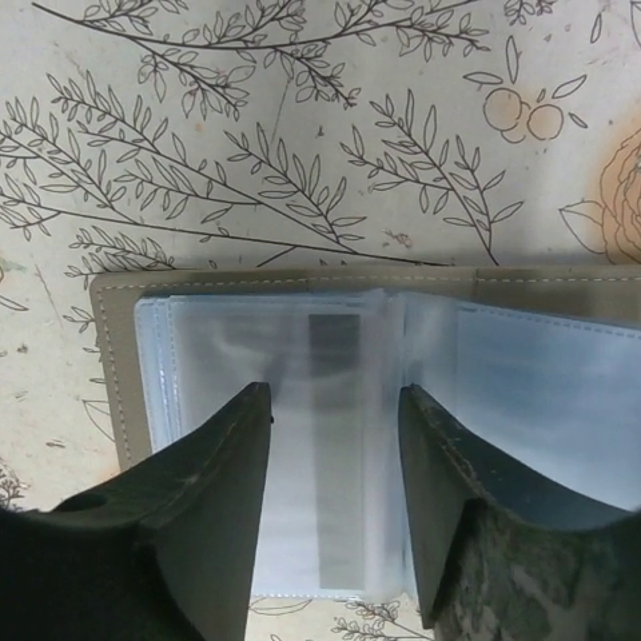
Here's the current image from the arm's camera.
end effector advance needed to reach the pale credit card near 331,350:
1.0 centimetres
